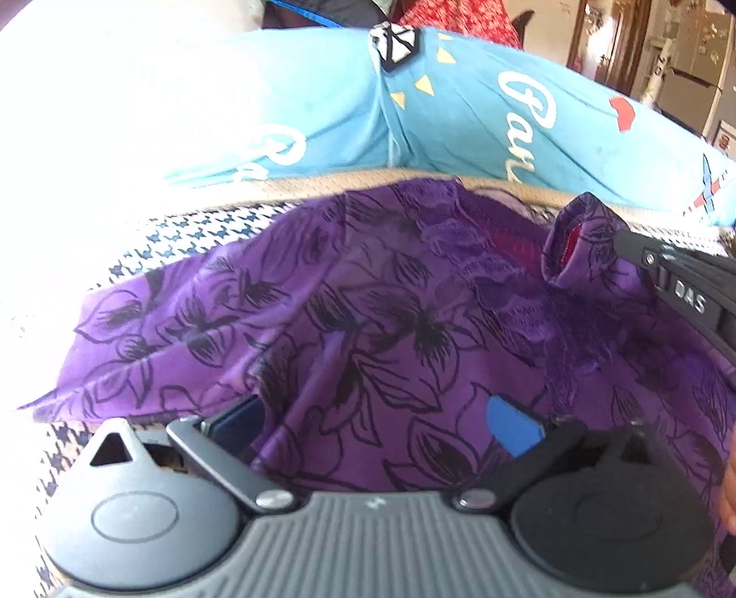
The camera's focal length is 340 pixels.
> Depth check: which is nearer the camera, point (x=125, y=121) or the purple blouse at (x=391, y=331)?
The purple blouse at (x=391, y=331)
